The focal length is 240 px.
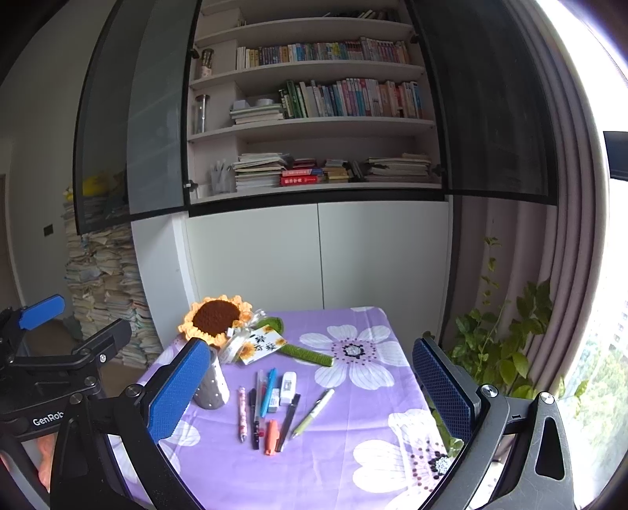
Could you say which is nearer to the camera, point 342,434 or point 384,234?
point 342,434

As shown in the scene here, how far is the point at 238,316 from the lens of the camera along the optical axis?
60.3 centimetres

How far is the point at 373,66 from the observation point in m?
0.71

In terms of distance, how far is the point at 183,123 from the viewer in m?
0.74

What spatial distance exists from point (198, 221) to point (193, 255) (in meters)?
0.14

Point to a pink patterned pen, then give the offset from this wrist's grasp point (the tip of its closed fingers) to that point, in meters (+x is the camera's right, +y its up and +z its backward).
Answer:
(242, 414), offset (-0.118, -0.209, -0.212)

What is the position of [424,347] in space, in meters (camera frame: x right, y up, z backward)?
(0.050, -0.036, -0.096)

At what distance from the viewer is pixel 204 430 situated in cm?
30.6

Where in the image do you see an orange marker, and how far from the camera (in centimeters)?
[270, 432], 30.6 centimeters

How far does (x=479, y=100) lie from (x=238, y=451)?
42.09 inches

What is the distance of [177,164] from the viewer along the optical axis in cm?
76.2

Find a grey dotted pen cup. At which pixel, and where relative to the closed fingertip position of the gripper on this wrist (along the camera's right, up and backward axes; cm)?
(212, 388), offset (-17.0, -16.8, -22.0)

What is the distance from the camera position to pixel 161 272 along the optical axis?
0.85 m

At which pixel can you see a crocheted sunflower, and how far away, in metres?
(216, 320), 0.559 metres

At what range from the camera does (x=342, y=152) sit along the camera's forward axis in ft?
3.53

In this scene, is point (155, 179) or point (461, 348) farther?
point (155, 179)

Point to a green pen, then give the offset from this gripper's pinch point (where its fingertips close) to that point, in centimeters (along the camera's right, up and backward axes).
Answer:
(312, 412), offset (0.0, -20.2, -22.1)

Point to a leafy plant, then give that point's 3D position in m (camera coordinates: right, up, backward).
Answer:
[506,353], at (0.534, -0.234, -0.473)

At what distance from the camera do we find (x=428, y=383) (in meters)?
0.09

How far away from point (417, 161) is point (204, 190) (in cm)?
90.1

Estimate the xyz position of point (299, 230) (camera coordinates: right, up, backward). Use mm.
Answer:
(-45, 137, -863)

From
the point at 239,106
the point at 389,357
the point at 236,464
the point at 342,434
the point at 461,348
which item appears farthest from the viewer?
the point at 239,106

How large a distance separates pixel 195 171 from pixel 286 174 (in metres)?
0.41
